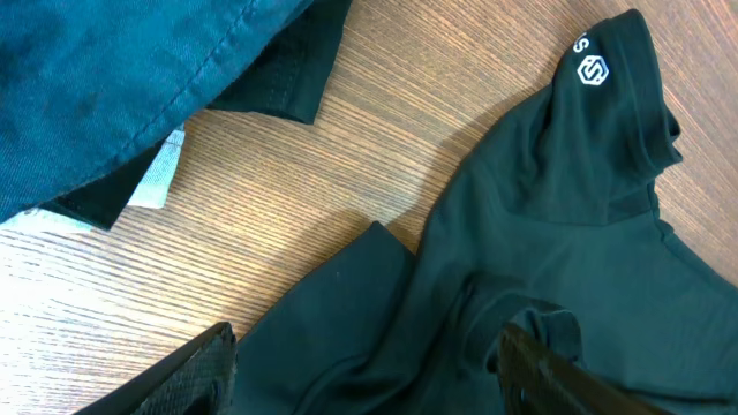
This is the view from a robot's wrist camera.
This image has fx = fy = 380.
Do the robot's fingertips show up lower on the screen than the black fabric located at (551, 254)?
yes
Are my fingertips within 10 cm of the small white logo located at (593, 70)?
no
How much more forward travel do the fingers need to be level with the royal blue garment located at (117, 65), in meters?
about 0.02 m
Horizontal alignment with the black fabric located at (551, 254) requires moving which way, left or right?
right
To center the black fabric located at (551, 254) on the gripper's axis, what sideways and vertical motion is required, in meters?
right: 0.13 m, down: 0.07 m
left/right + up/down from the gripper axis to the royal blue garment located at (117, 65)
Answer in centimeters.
left: 6 cm, up: 6 cm
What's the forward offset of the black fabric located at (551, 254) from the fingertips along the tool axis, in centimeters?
about 15 cm
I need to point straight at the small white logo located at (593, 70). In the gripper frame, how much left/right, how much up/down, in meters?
right: 0.15 m, up: 0.05 m
